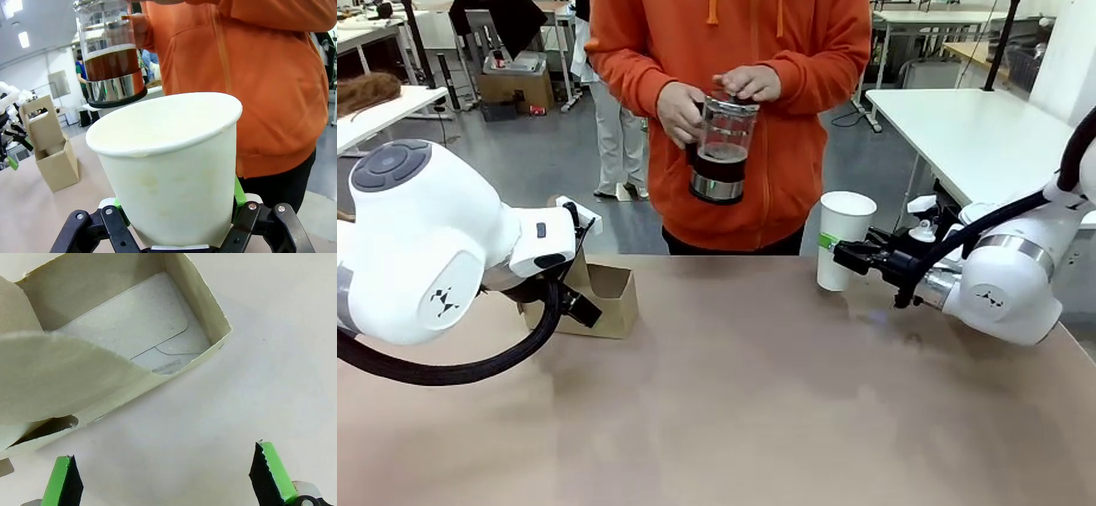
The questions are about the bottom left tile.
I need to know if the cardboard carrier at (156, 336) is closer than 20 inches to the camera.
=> yes
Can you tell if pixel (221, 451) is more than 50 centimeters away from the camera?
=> no
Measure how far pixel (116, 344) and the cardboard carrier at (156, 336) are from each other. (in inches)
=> 1.3
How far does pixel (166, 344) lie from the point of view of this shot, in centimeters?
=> 24.2
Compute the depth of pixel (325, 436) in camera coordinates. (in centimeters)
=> 22.7
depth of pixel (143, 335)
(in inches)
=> 9.6
